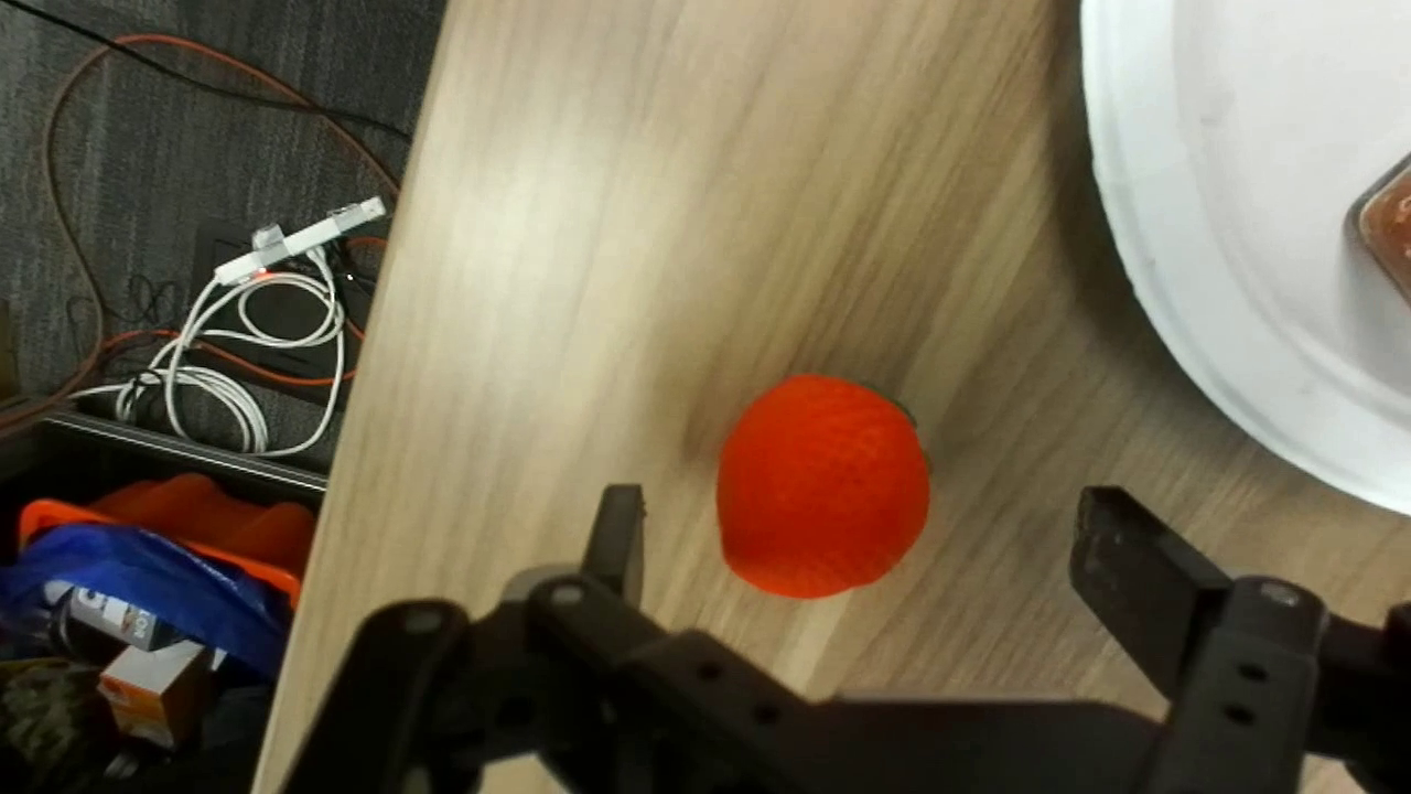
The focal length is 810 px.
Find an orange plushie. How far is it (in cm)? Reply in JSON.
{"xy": [825, 478], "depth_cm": 14.6}
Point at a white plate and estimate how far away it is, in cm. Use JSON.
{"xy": [1247, 89], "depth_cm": 15.7}
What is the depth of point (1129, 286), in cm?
17.4
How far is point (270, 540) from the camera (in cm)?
115.9
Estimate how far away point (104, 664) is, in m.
1.10
